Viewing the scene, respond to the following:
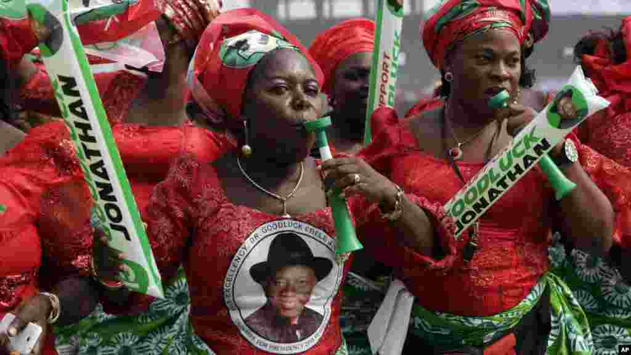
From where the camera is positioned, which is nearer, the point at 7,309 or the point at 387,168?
the point at 7,309

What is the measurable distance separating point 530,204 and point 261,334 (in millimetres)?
1111

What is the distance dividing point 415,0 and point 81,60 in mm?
17149

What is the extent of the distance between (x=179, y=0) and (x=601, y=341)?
2490 mm

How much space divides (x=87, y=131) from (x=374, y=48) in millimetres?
1699

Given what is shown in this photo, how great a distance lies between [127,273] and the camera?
125 inches

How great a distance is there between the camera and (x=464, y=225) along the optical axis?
3.68m

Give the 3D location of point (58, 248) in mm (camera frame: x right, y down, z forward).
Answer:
(-824, 228, 3406)

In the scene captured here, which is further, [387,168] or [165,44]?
[165,44]

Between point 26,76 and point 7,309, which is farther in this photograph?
point 26,76

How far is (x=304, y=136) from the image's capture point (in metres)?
3.38

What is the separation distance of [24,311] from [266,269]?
0.75m

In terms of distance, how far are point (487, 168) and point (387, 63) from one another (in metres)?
0.87

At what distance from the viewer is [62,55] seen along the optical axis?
287 centimetres

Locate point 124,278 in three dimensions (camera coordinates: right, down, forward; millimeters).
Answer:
(-574, 304, 3184)

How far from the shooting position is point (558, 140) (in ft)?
11.6

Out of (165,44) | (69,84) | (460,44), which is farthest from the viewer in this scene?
(165,44)

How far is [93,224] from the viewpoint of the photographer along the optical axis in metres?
3.18

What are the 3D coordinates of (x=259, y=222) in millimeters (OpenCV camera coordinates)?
(-177, 144, 3373)

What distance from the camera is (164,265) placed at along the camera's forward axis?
11.1ft

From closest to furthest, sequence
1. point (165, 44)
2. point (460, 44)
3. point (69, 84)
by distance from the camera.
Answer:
1. point (69, 84)
2. point (460, 44)
3. point (165, 44)

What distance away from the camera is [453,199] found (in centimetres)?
370

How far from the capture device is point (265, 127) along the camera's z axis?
11.3ft
